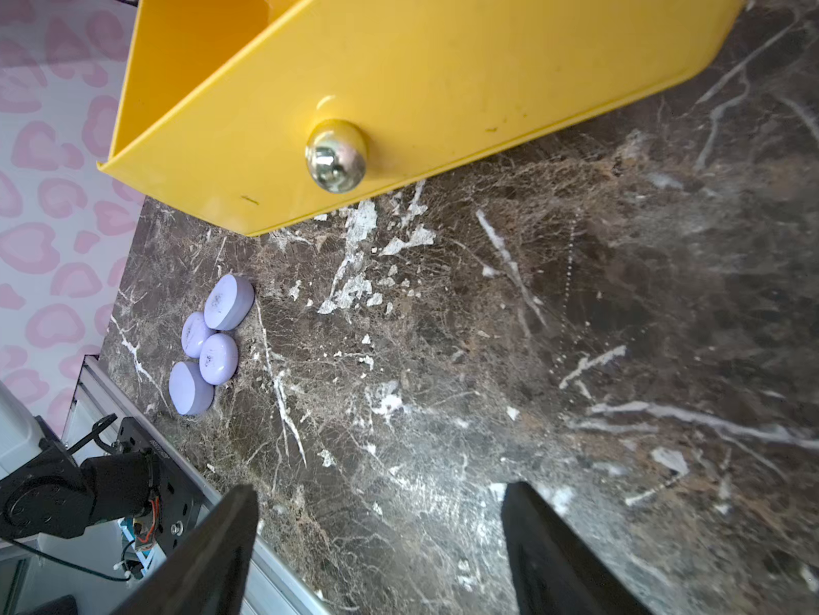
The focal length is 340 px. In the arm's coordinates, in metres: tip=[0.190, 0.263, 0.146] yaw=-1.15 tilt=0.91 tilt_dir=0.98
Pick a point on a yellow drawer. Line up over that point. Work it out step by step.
Yellow drawer: at (418, 80)
Going straight down, the gripper lands at: (507, 455)
Gap right in the image ~ 0.022 m (measured parallel to the ground, though from here the point appears left of the landing spot)
Gap up in the image ~ 0.113 m
Image right, in the arm's axes = (cos(yaw), sin(yaw)) = (cos(-1.15), sin(-1.15)) = (0.408, -0.913)
Image up, in the arm's axes = (-sin(yaw), cos(yaw)) = (0.913, 0.408)
Move = gap right * image right + gap up * image up = 0.022 * (0.408, -0.913) + 0.113 * (0.913, 0.408) = (0.112, 0.026) m
Goal = tip + move = (0.190, 0.263) + (0.112, 0.026) = (0.302, 0.289) m
Length of the move = sqrt(0.112**2 + 0.026**2) = 0.115 m
Lined up before moving (within 0.02 m)? 0.115 >= 0.02, so no
